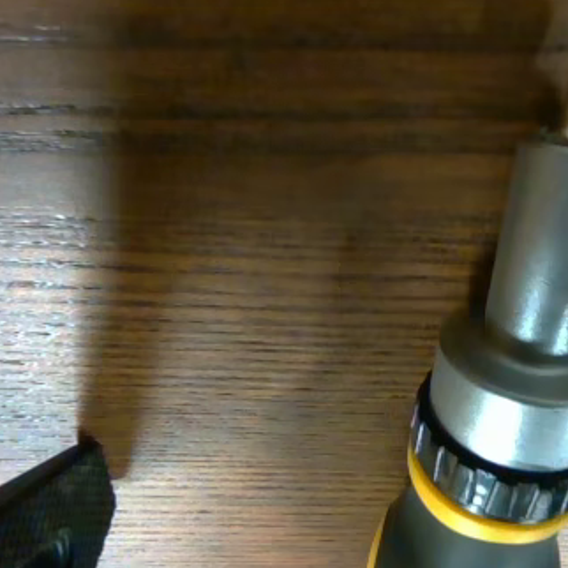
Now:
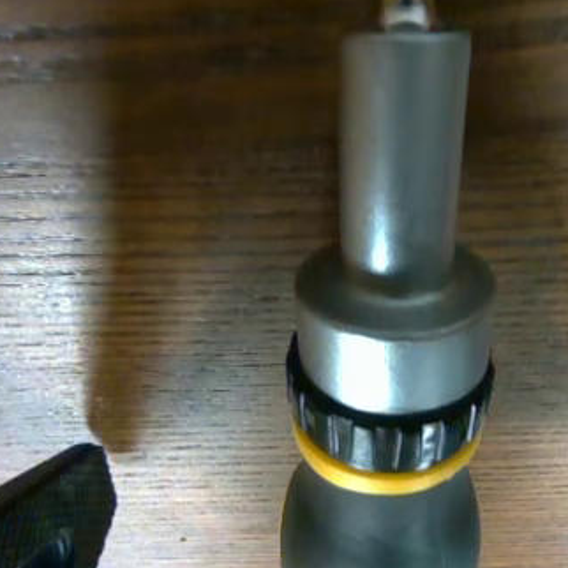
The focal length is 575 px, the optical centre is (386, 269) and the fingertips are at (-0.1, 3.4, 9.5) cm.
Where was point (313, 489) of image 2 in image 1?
[421, 528]
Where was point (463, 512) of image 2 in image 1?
[547, 561]
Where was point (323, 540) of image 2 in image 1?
out of view
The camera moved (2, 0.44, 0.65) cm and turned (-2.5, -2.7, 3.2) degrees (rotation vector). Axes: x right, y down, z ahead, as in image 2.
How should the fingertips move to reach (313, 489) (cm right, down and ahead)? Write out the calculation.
Same point in image 1: (421, 528)
Lens distortion: small
Without the rotation = (421, 528) rotated by (2.5, 2.7, -3.2) degrees = (461, 496)
Disparity in x = 461 - 313 = 148 px
Pixels from centre = 461 - 386 = 75 px
Depth = (focal length × move right - pixels from centre × move ahead) / disparity = (575 × 2 - 75 × 0.65) / 148 = (1150 - 48.75) / 148 = 1101.25 / 148 = 7.4 cm
Right of the camera = (x - centre x) × depth / focal length = (313 - 386) × 7.4 / 575 = -0.9 cm
Down from the camera = (y - centre y) × depth / focal length = (489 - 269) × 7.4 / 575 = 2.8 cm
From the fingertips = (right, down, depth) - fingertips = (-0.9, 2.8, 7.4) - (-0.1, 3.4, 9.5) = (-0.8, -0.6, -2.1) cm
Between the fingers? maybe
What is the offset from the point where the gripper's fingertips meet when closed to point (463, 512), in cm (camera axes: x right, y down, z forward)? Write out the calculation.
Same point in image 1: (547, 561)
Lens distortion: small
Without the rotation = (547, 561) rotated by (2.5, 2.7, -3.2) degrees = (588, 524)
Disparity in x = 588 - 463 = 125 px
Pixels from centre = 588 - 386 = 202 px
Depth = (focal length × move right - pixels from centre × move ahead) / disparity = (575 × 2 - 202 × 0.65) / 125 = (1150 - 131.3) / 125 = 1018.7 / 125 = 8.1 cm
Right of the camera = (x - centre x) × depth / focal length = (463 - 386) × 8.1 / 575 = 1.1 cm
Down from the camera = (y - centre y) × depth / focal length = (512 - 269) × 8.1 / 575 = 3.4 cm
From the fingertips = (right, down, depth) - fingertips = (1.1, 3.4, 8.1) - (-0.1, 3.4, 9.5) = (1.2, 0.0, -1.4) cm
Between the fingers? yes
